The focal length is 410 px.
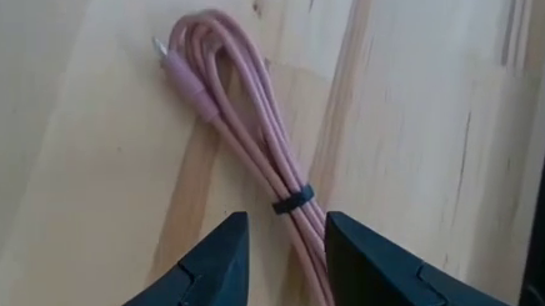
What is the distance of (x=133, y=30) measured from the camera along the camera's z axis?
0.448 ft

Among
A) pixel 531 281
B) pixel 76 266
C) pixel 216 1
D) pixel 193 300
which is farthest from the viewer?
pixel 531 281

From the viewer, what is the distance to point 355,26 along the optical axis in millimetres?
159

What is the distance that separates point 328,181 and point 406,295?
8.8cm

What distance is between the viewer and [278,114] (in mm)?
142

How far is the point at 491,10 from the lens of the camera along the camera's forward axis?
176 millimetres

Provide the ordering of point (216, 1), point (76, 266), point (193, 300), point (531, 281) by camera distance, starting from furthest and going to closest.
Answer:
point (531, 281)
point (216, 1)
point (76, 266)
point (193, 300)

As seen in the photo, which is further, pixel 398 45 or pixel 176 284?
pixel 398 45

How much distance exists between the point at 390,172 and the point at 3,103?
0.136 m

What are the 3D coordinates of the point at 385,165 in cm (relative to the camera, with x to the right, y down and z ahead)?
(4.3, 0.5, 15.6)

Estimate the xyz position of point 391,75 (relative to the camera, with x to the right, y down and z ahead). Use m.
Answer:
(0.046, -0.030, 0.161)

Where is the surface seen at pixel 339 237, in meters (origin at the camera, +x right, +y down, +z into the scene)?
(0.015, 0.019, 0.090)

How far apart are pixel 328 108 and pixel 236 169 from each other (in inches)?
1.63

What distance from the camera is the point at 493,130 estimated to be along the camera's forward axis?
0.170 metres

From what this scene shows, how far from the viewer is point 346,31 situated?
15.7 centimetres

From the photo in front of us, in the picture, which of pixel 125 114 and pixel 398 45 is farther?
pixel 398 45

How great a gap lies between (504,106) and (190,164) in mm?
132

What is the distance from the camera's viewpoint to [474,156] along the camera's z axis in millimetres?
167

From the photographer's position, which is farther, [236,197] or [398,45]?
[398,45]

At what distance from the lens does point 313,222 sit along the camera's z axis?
139 millimetres

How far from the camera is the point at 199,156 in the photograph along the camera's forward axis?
5.45 inches

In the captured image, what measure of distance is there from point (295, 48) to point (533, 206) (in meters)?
0.119

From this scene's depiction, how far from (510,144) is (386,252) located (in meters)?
0.123
